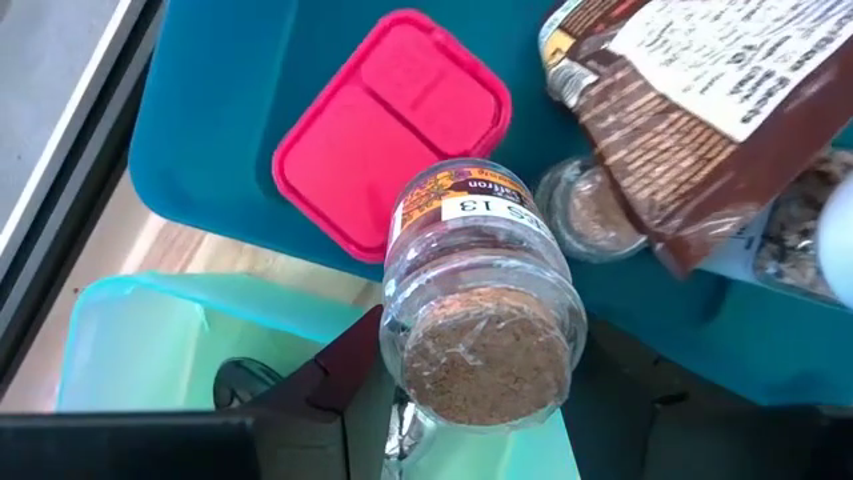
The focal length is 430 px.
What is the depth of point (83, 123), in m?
0.20
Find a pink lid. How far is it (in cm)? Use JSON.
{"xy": [393, 127], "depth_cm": 11.9}
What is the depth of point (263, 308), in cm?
16.0
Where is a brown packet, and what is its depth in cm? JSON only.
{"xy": [693, 122], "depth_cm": 12.2}
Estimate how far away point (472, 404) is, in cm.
7.9
